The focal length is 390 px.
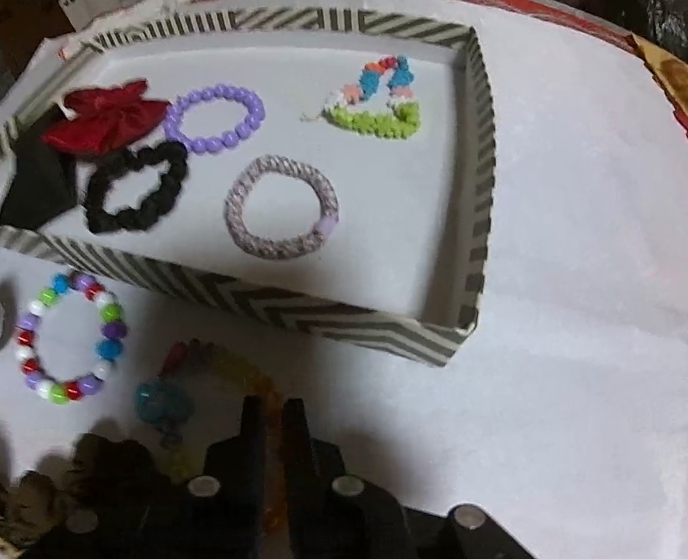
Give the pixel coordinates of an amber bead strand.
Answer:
(273,485)

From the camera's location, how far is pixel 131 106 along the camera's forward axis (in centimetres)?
21.0

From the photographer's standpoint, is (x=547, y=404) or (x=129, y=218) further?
(x=129, y=218)

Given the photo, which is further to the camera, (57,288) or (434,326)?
(57,288)

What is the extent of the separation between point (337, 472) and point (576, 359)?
12.1cm

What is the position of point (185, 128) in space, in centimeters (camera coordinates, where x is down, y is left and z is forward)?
(-9.8, 9.5, 21.9)

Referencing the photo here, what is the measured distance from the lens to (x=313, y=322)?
0.138 metres

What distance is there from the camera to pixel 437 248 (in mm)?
170

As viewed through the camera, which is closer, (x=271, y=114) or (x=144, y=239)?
(x=144, y=239)

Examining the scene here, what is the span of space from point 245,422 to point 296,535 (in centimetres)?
4.0

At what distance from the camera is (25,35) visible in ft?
2.088

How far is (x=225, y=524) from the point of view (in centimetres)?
6.3

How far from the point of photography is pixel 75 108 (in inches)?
8.62

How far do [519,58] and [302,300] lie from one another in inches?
11.70

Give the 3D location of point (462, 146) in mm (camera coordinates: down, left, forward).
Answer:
(-72, -67, 200)

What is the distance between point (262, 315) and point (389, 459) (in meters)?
0.072

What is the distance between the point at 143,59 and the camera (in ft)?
0.926

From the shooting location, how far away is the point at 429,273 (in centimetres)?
16.3
